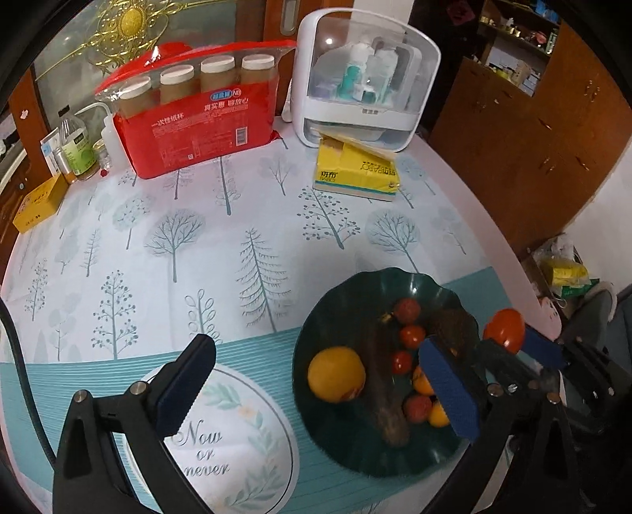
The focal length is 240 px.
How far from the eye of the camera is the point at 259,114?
353 mm

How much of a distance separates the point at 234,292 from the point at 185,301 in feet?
0.202

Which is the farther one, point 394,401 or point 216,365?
point 216,365

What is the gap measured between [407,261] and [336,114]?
0.273 meters

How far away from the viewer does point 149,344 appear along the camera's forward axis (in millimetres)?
220

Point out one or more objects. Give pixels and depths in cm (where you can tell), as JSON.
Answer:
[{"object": "dark green scalloped plate", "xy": [356, 301], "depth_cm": 26.6}, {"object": "white lidded storage box", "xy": [367, 79], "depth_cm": 33.8}, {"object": "yellow tissue pack", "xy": [356, 170], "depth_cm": 33.6}, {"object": "yellow box", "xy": [38, 202]}]

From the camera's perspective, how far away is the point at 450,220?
0.385m

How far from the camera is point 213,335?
0.240m

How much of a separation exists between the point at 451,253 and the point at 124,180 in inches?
24.07

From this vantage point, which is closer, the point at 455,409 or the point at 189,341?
the point at 455,409

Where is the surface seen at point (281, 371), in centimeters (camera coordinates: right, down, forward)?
(-3.5, 10.6, 23.2)

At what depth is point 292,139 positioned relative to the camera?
0.449 m

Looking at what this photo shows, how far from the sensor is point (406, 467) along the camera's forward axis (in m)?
0.168

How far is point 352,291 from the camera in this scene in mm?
265

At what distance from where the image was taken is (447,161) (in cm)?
168.1

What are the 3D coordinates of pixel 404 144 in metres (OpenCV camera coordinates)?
(0.193, -0.268, 0.451)

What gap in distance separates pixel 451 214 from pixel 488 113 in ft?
5.251

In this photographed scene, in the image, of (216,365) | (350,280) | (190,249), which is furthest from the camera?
(190,249)
